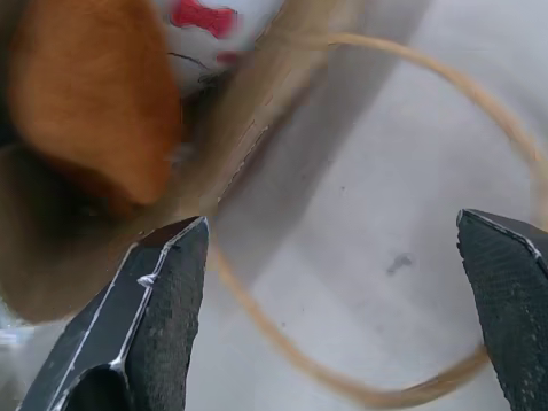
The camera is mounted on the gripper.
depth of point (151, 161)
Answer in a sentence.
It's about 0.164 metres away.
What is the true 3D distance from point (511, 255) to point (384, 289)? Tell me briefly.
About 0.053 metres apart.
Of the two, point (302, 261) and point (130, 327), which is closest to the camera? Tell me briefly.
Point (130, 327).
